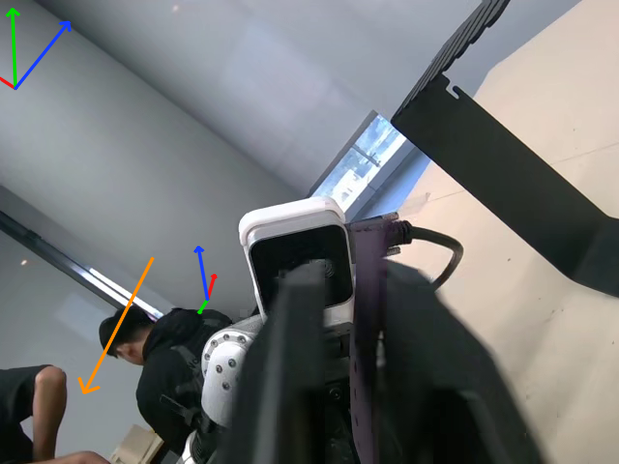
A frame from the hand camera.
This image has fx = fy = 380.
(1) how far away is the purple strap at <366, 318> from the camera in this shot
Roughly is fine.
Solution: 8cm
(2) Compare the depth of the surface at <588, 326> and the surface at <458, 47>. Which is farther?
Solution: The surface at <588, 326>
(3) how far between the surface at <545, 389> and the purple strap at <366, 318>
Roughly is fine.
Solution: 21cm
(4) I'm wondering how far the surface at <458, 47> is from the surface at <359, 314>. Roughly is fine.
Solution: 14cm
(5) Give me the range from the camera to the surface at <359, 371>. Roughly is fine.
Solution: 9cm
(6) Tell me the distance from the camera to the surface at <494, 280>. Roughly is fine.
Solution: 34cm
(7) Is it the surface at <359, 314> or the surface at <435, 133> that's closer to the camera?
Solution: The surface at <359, 314>
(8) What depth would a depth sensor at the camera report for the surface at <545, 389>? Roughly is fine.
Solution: 23cm
